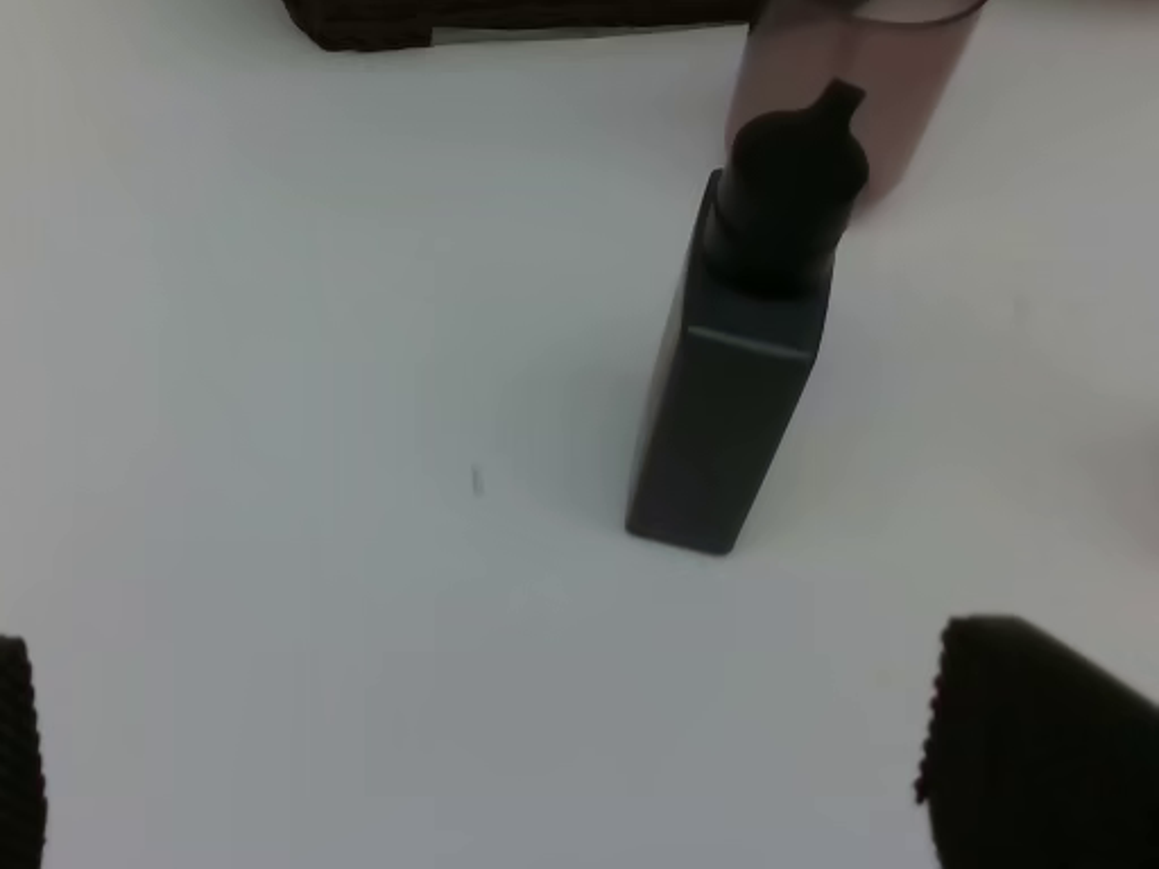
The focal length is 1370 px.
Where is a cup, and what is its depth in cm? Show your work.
Position in the image: (854, 35)
Edge pixels: (766, 0), (948, 74)
Apparent span = √((948 - 766)² + (74 - 0)²) = 196 px
Actual span ≈ 6.3 cm
Distance = focal length · actual span / apparent span = 1370 · 6.3 / 196 = 44.0 cm
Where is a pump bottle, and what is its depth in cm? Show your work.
Position in the image: (741, 372)
Edge pixels: (680, 291), (822, 331)
Apparent span = √((822 - 680)² + (331 - 291)²) = 148 px
Actual span ≈ 3.5 cm
Distance = focal length · actual span / apparent span = 1370 · 3.5 / 148 = 32.4 cm
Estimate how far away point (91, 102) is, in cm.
51.3
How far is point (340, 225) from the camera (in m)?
0.48
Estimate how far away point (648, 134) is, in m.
0.52
